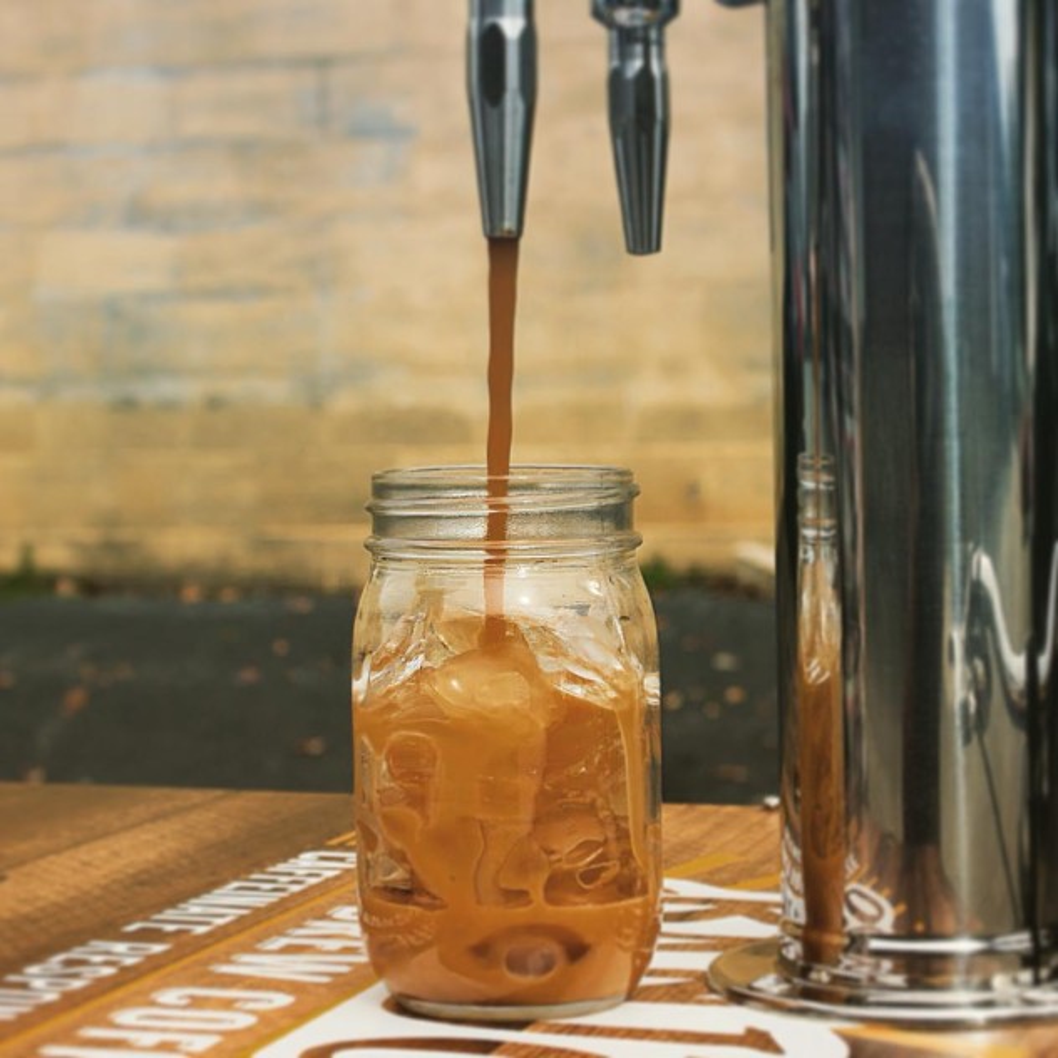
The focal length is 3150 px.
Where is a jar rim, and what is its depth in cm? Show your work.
Position in the image: (518, 504)
Edges: (370, 511), (631, 508)
Apparent span = sqrt((631 - 370)^2 + (511 - 508)^2) = 261 px
Actual span ≈ 6.7 cm
Depth = focal length * actual span / apparent span = 3150 * 6.7 / 261 = 80.9 cm
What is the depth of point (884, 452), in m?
0.77
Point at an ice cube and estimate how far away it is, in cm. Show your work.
Position in the image: (491, 693)
Edges: (426, 673), (548, 713)
Apparent span = sqrt((548 - 426)^2 + (713 - 673)^2) = 128 px
Actual span ≈ 3.3 cm
Depth = focal length * actual span / apparent span = 3150 * 3.3 / 128 = 81.2 cm
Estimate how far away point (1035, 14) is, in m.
0.77
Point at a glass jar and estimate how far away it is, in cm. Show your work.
Position in the image: (504, 742)
Edges: (499, 481), (509, 1018)
Apparent span = sqrt((509 - 499)^2 + (1018 - 481)^2) = 537 px
Actual span ≈ 13.7 cm
Depth = focal length * actual span / apparent span = 3150 * 13.7 / 537 = 80.4 cm
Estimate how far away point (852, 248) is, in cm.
77.1
